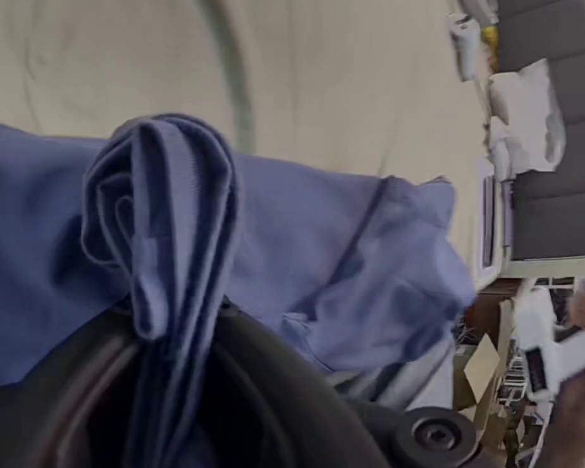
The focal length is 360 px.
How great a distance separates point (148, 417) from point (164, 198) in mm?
56

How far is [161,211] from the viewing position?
0.077 m

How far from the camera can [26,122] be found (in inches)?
4.31

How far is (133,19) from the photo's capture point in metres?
0.131

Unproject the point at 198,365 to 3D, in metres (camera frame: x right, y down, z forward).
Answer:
(-0.020, 0.032, 0.081)

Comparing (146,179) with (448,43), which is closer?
(146,179)

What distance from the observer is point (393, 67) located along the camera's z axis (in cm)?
32.7

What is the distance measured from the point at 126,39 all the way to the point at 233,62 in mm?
63

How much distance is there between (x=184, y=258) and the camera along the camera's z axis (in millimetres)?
78

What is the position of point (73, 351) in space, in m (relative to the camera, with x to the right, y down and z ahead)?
(-0.045, 0.029, 0.068)

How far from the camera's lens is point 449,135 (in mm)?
448

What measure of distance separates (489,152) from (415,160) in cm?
41.3

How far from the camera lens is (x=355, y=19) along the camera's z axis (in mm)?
278

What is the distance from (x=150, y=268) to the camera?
0.075 metres

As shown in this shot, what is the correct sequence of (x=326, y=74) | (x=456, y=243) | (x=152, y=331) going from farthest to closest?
1. (x=456, y=243)
2. (x=326, y=74)
3. (x=152, y=331)

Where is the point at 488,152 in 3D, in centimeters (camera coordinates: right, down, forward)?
(39.4, -12.9, 64.8)

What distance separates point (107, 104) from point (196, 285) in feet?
0.336

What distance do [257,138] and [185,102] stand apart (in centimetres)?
4.8

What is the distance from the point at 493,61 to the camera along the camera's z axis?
0.783m

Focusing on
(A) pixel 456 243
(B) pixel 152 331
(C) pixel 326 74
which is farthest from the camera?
(A) pixel 456 243

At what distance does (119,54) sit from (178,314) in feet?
0.399

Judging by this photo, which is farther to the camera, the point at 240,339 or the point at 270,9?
the point at 270,9

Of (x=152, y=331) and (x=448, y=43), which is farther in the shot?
(x=448, y=43)
